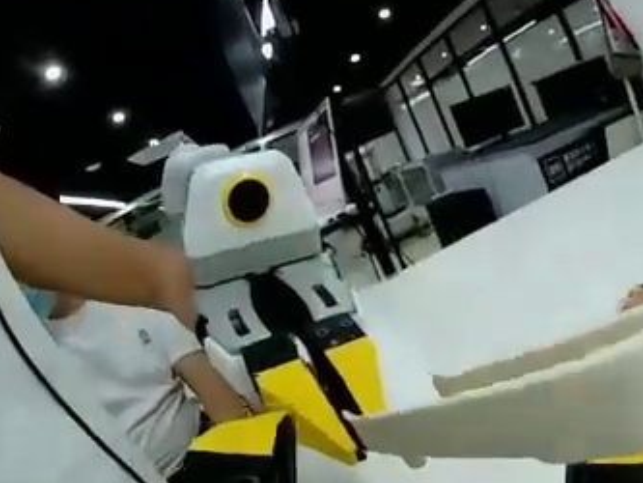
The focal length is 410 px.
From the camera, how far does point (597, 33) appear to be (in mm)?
2570

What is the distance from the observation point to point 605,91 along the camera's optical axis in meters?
2.37

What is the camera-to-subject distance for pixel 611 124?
1.97 metres

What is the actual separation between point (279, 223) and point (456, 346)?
250 millimetres

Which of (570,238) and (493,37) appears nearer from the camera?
(570,238)

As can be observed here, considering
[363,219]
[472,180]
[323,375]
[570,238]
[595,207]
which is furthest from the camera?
[472,180]

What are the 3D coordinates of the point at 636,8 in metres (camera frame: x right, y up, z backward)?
(1.823, 1.485, -1.635)

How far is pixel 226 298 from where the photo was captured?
0.21 m

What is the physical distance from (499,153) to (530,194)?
0.37 meters

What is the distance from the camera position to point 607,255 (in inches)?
15.02

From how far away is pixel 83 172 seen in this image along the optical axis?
479.5 centimetres

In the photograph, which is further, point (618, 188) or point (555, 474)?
point (618, 188)

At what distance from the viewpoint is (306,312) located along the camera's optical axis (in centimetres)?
19.5

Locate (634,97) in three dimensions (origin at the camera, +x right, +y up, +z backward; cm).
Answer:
(193.9, 95.5, -191.6)

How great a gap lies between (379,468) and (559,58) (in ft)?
13.33

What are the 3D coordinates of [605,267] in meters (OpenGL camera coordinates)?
(0.302, -0.030, -0.361)

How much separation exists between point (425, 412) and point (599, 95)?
3.47 metres

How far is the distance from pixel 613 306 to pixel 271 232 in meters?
0.30

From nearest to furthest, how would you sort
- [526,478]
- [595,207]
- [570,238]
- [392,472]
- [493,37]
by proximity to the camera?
[526,478] < [392,472] < [570,238] < [595,207] < [493,37]

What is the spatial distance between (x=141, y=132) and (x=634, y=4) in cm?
519.8

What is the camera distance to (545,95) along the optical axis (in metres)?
3.29

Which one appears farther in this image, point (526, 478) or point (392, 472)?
point (392, 472)

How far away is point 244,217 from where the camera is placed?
21.0cm
